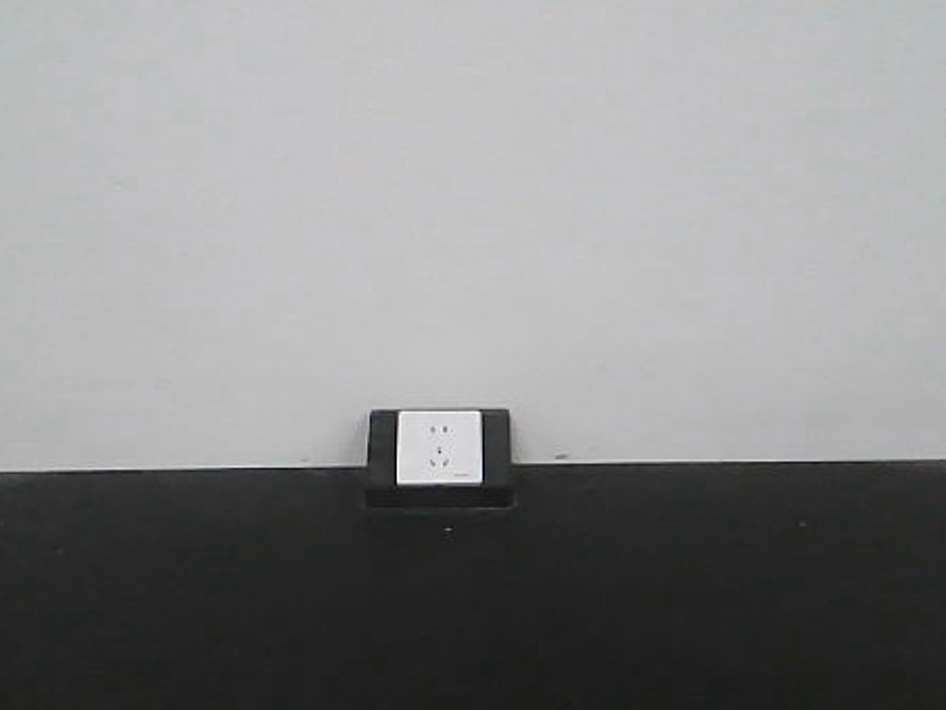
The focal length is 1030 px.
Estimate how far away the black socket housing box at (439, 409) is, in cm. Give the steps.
Edge pixels: (370, 410), (508, 408)
Actual size ≈ 14.5 cm
Apparent size = √((508 − 370)² + (410 − 408)²) = 138 px
Depth = focal length × actual size / apparent size = 1030 × 14.5 / 138 = 108.2 cm
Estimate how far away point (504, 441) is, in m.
1.06
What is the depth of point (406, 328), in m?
1.05
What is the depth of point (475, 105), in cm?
95.7
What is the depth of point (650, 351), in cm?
106.1
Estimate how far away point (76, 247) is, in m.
1.00
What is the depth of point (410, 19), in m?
0.92
